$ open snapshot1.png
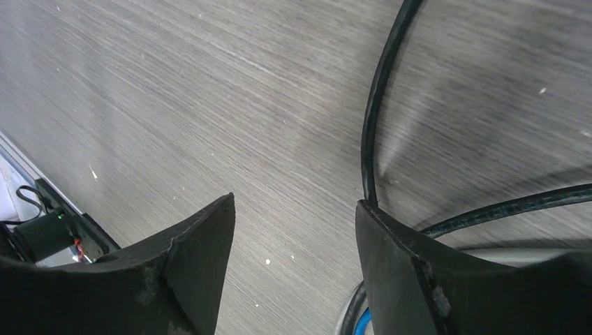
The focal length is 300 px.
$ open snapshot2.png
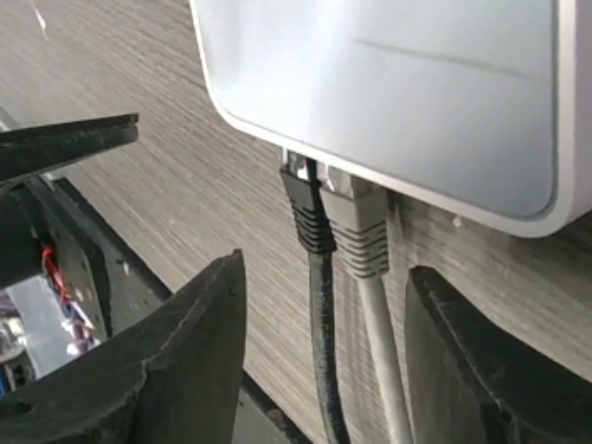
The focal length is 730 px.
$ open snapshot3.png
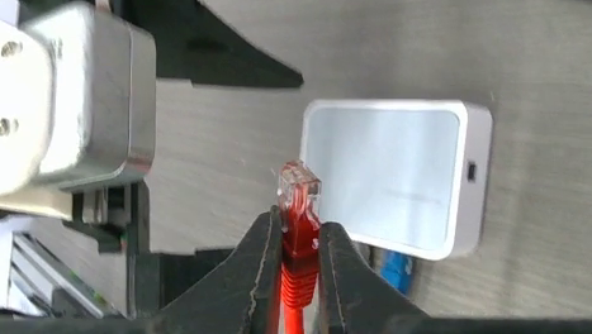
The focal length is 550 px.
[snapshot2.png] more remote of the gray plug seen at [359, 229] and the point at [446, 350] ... The gray plug seen at [359, 229]
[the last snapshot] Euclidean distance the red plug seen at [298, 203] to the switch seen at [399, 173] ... 12.1 centimetres
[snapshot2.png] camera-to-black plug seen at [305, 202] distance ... 17.5 centimetres
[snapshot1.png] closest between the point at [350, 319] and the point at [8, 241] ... The point at [350, 319]
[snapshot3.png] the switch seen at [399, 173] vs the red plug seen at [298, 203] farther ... The switch
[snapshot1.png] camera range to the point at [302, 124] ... 17.8 centimetres
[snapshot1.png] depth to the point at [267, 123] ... 19.2 centimetres
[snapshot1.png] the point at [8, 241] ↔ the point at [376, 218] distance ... 53.6 centimetres
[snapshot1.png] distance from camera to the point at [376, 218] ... 10.9 centimetres
